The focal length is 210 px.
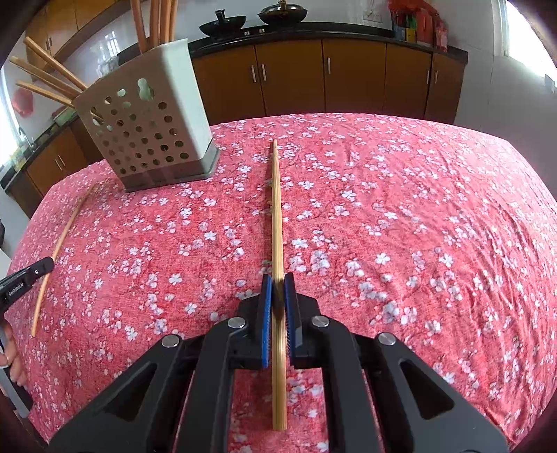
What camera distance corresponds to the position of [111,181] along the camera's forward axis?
25.0 cm

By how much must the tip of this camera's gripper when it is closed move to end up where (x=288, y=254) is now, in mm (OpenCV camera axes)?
(6, -18, 14)

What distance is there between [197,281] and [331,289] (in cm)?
8.9

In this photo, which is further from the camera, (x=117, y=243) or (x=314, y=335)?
(x=117, y=243)

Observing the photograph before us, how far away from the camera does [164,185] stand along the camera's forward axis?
0.215 meters

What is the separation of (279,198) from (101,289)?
0.586ft

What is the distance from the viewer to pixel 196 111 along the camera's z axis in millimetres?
174

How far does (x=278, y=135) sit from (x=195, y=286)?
0.658 feet

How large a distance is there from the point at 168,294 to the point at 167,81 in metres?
0.163

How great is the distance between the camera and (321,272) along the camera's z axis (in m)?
0.132

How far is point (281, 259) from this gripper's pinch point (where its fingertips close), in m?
0.016

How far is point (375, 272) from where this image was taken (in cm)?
12.6

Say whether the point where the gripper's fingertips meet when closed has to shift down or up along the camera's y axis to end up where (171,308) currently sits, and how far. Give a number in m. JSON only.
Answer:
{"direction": "down", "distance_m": 0.019}

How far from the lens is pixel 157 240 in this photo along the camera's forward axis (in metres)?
0.164

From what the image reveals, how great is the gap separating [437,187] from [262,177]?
0.582 ft

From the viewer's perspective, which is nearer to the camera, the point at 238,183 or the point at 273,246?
the point at 273,246

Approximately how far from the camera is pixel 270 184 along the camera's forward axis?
0.631 ft

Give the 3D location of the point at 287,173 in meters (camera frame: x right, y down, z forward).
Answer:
(0.009, -0.050, 0.200)

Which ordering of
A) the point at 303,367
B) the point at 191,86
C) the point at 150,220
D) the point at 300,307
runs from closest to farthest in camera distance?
the point at 303,367
the point at 300,307
the point at 191,86
the point at 150,220

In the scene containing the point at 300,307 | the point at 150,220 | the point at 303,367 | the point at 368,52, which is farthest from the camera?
the point at 368,52

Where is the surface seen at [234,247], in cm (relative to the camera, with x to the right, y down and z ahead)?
(-3.1, 1.5, 15.2)

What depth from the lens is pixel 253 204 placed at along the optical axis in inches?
6.99

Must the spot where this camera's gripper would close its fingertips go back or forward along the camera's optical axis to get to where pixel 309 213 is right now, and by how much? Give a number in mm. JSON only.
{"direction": "forward", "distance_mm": 35}

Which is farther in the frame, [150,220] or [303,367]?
[150,220]

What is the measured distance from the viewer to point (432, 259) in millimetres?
124

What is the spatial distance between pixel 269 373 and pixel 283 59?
1.311m

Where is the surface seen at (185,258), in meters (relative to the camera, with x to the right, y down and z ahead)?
(-0.070, 0.024, 0.150)
